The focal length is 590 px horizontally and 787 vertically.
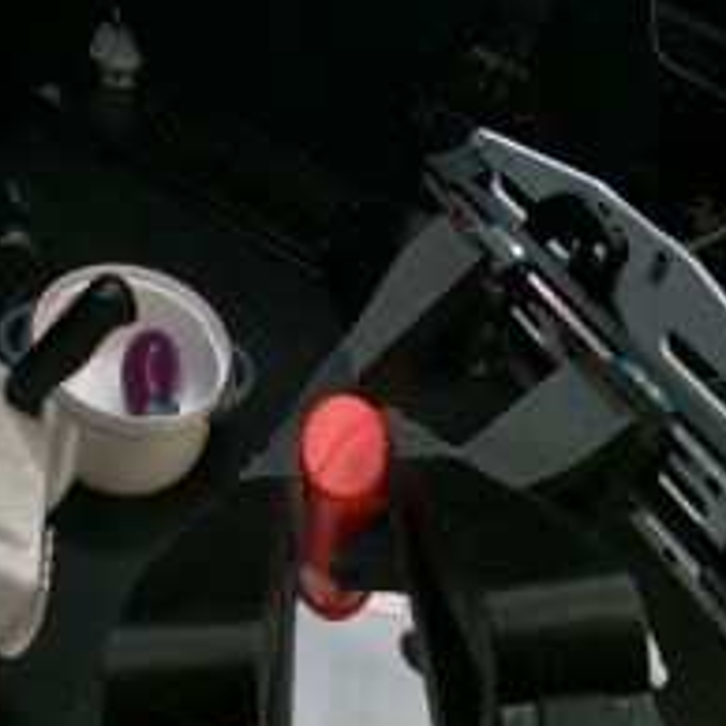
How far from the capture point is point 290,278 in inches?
20.54

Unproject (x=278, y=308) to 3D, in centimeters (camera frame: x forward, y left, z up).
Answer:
(48.7, 7.1, 3.4)

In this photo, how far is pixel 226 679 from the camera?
0.226 feet

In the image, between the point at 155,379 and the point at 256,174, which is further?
the point at 256,174

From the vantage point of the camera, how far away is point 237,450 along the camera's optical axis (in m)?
0.374

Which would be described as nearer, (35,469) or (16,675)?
(35,469)

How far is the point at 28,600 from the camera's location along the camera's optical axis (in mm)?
178

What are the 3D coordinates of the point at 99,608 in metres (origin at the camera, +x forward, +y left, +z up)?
(0.280, 0.129, -0.090)

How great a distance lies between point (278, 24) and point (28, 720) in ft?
1.789

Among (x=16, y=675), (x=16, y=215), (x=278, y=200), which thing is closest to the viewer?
(x=16, y=215)

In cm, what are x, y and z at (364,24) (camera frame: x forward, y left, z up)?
(61.1, -0.2, 26.6)

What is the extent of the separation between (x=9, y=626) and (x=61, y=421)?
0.190ft

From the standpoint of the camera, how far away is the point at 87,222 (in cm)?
46.6

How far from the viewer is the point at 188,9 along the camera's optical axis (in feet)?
2.049

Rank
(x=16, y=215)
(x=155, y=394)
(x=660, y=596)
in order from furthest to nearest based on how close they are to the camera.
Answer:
(x=660, y=596) > (x=155, y=394) > (x=16, y=215)

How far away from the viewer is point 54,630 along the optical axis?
26.5cm

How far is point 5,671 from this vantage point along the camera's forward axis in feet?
0.810

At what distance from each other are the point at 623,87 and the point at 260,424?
1.487 ft

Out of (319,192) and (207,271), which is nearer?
(207,271)

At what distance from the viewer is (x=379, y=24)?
1.998ft

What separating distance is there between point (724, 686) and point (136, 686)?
0.455 meters

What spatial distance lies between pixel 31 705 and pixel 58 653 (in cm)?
2.0

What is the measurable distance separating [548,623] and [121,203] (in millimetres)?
503
